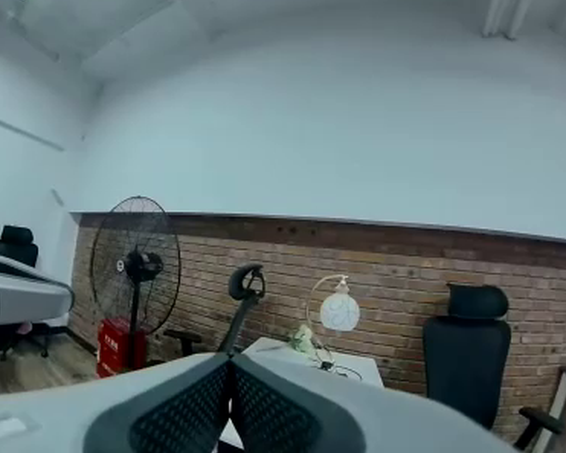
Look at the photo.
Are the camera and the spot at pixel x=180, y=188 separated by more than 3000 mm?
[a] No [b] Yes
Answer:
a
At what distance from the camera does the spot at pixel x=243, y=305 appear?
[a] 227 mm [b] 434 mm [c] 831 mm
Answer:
c
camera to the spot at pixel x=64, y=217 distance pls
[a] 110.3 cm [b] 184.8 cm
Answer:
b
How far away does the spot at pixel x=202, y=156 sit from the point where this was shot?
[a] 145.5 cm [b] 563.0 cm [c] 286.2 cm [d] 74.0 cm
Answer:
a
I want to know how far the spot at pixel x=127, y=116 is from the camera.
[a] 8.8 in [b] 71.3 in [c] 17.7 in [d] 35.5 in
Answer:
b
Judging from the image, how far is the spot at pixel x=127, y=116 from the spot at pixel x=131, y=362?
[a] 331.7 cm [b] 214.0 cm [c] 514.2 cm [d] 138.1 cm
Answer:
b
